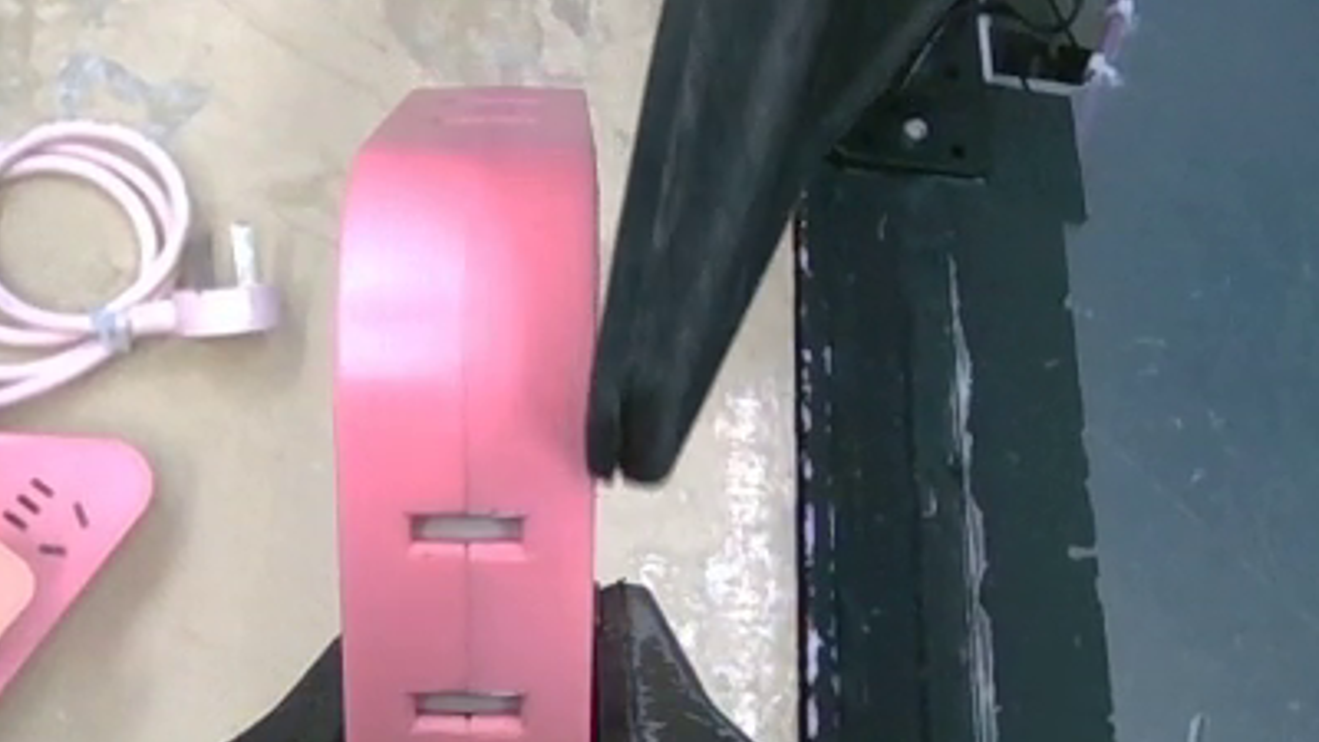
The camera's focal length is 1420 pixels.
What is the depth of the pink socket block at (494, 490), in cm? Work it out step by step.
Actual span ≈ 1.5 cm
Endpoints: (341, 489), (592, 492)
Span in the image = √((592 − 341)² + (492 − 489)²) = 251 px
Distance from the camera = focal length × actual span / span in the image = 1420 × 1.5 / 251 = 8.5 cm
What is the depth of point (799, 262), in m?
0.561
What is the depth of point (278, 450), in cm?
49.1
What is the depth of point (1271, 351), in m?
0.580
